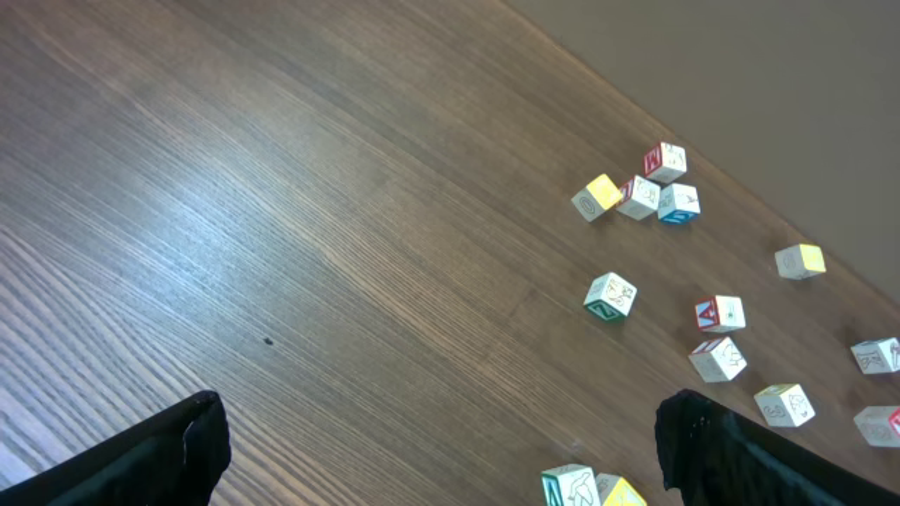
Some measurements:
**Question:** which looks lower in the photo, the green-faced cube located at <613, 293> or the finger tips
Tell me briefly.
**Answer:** In the photo, the finger tips appear lower than the green-faced cube located at <613, 293>.

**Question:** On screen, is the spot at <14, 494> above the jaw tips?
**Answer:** No.

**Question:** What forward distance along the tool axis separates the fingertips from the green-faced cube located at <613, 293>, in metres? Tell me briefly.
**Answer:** Roughly 0.278 m ahead of the tips.

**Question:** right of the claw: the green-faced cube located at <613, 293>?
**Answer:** Yes

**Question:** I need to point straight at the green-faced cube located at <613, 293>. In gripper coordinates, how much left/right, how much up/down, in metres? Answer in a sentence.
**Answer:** Move 0.145 m to the right and 0.137 m down.

